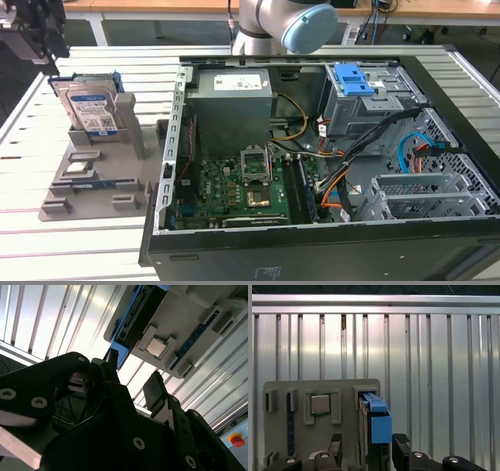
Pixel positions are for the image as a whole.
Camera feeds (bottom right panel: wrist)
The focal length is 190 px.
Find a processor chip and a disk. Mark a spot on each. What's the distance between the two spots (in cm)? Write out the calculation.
Processor chip: pixel (319, 404), depth ≈ 32.6 cm
Disk: pixel (375, 424), depth ≈ 18.7 cm
Gap in the image plane ≈ 8.2 cm
Depth gap = 32.6 − 18.7 = 13.9 cm
Distance = √(gap in the image plane² + depth gap²) = √(8.2² + 13.9²) = 16.1 cm
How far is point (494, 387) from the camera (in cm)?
35.5
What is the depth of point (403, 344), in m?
0.353
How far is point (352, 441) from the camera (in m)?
0.334
